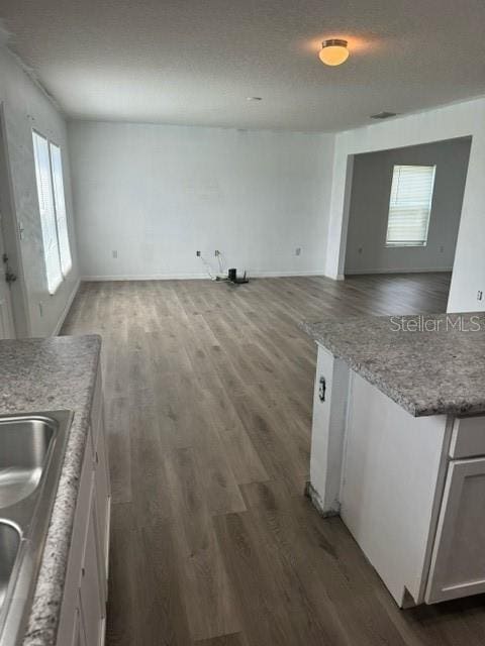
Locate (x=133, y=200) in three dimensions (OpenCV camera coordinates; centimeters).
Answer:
(-173, -195, 715)

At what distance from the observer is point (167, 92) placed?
15.4 feet

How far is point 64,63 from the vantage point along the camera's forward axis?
3.67 metres

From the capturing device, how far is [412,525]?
5.02 ft

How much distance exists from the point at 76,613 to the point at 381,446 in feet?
3.83

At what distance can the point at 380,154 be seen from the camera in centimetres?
802

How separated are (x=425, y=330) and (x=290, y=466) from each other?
1066 millimetres

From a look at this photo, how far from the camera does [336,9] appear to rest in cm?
253

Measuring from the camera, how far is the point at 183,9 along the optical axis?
2.54 metres

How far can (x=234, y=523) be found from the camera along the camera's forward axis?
6.77 ft

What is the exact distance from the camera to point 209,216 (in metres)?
7.51

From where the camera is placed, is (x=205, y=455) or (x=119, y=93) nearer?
(x=205, y=455)

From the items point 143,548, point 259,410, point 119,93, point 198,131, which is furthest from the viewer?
point 198,131

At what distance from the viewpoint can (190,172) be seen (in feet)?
23.8

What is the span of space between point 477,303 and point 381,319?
3.21 metres

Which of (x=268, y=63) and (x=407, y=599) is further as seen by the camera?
(x=268, y=63)

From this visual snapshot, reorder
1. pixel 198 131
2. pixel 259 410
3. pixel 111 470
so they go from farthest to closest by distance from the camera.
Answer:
1. pixel 198 131
2. pixel 259 410
3. pixel 111 470

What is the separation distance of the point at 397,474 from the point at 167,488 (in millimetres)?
1203

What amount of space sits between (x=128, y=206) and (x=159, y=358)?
390 centimetres

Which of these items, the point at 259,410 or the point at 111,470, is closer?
the point at 111,470

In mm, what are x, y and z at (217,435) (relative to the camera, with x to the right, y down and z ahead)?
(-154, 702, 2803)

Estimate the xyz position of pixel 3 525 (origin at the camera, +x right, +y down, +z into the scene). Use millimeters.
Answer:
(-487, 413, 917)

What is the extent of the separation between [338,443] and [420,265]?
775 centimetres
